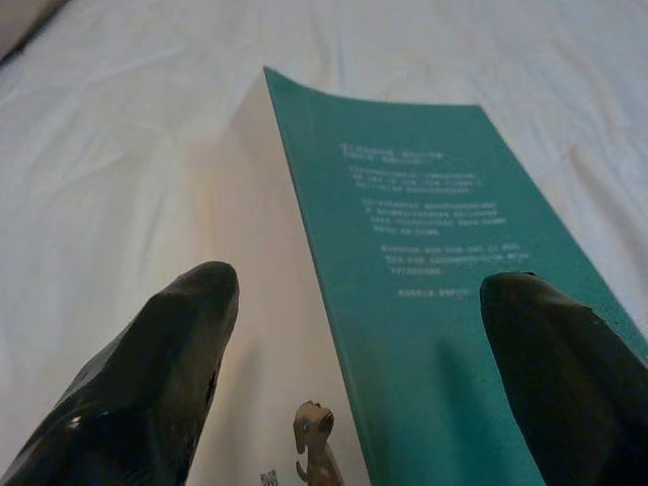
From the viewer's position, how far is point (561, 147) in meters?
0.27

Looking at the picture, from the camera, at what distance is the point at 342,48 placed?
1.074ft

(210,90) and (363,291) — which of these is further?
(210,90)

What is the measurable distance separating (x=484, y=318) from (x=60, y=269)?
0.648 ft

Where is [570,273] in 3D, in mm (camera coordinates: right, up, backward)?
(107, -13, -180)

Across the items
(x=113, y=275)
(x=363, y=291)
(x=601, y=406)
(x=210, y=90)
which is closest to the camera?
(x=601, y=406)

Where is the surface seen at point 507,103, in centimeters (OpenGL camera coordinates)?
(12.9, 10.1, -29.2)

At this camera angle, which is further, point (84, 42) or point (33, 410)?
point (84, 42)

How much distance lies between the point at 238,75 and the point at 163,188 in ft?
0.39

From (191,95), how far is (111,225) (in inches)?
4.62

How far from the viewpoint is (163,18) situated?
349mm

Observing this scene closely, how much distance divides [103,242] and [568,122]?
30.3cm

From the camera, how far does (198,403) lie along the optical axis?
76 mm

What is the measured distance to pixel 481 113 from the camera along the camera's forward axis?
26.0 centimetres

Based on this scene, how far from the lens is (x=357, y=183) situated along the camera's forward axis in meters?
0.20

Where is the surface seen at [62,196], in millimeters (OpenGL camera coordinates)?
(-149, 27, -229)

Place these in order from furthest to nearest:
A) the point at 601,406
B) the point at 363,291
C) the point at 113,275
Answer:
the point at 113,275
the point at 363,291
the point at 601,406

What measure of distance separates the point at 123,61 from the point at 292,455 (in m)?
0.31

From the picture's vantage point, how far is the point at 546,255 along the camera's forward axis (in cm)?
18.6

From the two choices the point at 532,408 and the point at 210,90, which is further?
the point at 210,90

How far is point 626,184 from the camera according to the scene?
0.819ft

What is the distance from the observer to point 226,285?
96 mm
